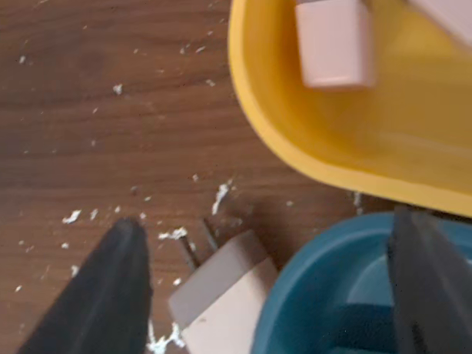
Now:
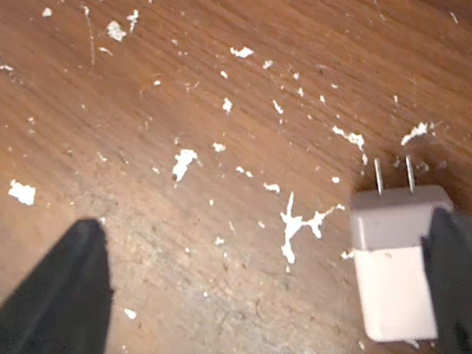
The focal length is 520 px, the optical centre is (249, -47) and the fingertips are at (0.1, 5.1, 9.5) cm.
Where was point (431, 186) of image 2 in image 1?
[243, 233]
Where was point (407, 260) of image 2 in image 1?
[222, 313]
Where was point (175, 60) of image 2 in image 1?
[26, 258]
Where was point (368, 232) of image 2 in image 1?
[182, 309]
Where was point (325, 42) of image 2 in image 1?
[129, 166]
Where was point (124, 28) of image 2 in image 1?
out of view
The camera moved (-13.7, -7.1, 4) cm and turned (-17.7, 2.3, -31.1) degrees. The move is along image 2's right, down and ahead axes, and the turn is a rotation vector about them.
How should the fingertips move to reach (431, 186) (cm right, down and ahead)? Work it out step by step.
Match in image 1: (243, 233)
Lens distortion: small
Corrected for the turn = (243, 233) rotated by (17.7, -2.3, 31.1) degrees = (134, 15)
Parallax in x = 134 - 431 = -297 px
Pixels from centre = 134 - 249 = -115 px
Depth = (focal length * move right - pixels from centre * move ahead) / parallax = (520 * (-13.7) - (-115) * 4) / (-297) = (-7124 - (-460)) / (-297) = -6664 / (-297) = 22.4 cm
Right of the camera ≈ 7.8 cm
Down from the camera ≈ 9.4 cm
From the fingertips = (right, down, depth) - fingertips = (7.8, 9.4, 22.4) - (0.1, 5.1, 9.5) = (7.7, 4.3, 12.9) cm
If I closed now, would that point be between the fingertips? no
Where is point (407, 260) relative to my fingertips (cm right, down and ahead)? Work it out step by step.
Match in image 1: (222, 313)
Lens distortion: small
Corrected for the turn = (222, 313) rotated by (17.7, -2.3, 31.1) degrees = (86, 61)
Parallax in x = 86 - 407 = -321 px
Pixels from centre = 86 - 249 = -163 px
Depth = (focal length * move right - pixels from centre * move ahead) / parallax = (520 * (-13.7) - (-163) * 4) / (-321) = (-7124 - (-652)) / (-321) = -6472 / (-321) = 20.2 cm
Right of the camera ≈ 6.1 cm
Down from the camera ≈ 11.1 cm
From the fingertips = (right, down, depth) - fingertips = (6.1, 11.1, 20.2) - (0.1, 5.1, 9.5) = (6.0, 6.0, 10.7) cm
If I closed now, would that point be between the fingertips? no
